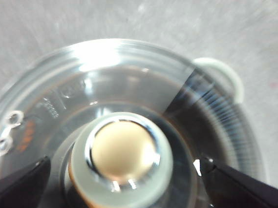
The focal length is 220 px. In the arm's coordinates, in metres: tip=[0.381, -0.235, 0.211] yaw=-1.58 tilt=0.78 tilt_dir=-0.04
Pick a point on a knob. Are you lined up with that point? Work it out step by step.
Knob: at (121, 156)
Spot straight below the gripper: (125, 162)
Gap right in the picture ≈ -0.002 m
Gap up in the picture ≈ 0.004 m
Picture right, in the arm's axes = (cos(yaw), sin(yaw)) = (cos(-1.58), sin(-1.58)) = (-0.009, -1.000)
Picture up, in the arm's axes = (-sin(yaw), cos(yaw)) = (1.000, -0.009)
Move = gap right × picture right + gap up × picture up = -0.002 × (-0.009, -1.000) + 0.004 × (1.000, -0.009) = (0.004, 0.002) m
Target = tip + move = (0.381, -0.235) + (0.004, 0.002) = (0.385, -0.233) m
Length of the move = √(0.004² + 0.002²) = 0.004 m
Lined up (within 0.02 m)? 0.004 < 0.02, so yes
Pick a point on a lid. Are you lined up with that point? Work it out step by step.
Lid: at (112, 73)
Spot straight below the gripper: (125, 162)
Gap right in the picture ≈ -0.012 m
Gap up in the picture ≈ 0.106 m
Picture right, in the arm's axes = (cos(yaw), sin(yaw)) = (cos(-1.58), sin(-1.58)) = (-0.009, -1.000)
Picture up, in the arm's axes = (-sin(yaw), cos(yaw)) = (1.000, -0.009)
Move = gap right × picture right + gap up × picture up = -0.012 × (-0.009, -1.000) + 0.106 × (1.000, -0.009) = (0.106, 0.011) m
Target = tip + move = (0.381, -0.235) + (0.106, 0.011) = (0.487, -0.224) m
Length of the move = √(0.106² + 0.011²) = 0.107 m
Lined up (within 0.02 m)? 0.107 ≥ 0.02, so no
